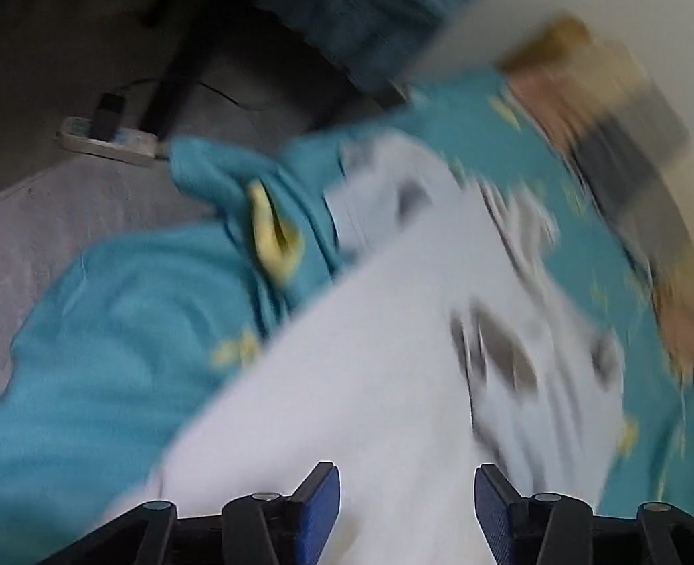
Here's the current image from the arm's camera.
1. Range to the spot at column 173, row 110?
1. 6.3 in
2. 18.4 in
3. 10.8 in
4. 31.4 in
4
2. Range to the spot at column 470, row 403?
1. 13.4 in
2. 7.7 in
1
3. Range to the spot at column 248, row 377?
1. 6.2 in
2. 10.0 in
2
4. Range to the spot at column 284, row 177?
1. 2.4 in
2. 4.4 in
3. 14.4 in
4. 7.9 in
3
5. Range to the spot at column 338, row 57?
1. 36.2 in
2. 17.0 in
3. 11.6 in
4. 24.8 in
1
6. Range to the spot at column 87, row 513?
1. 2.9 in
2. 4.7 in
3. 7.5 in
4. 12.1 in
3
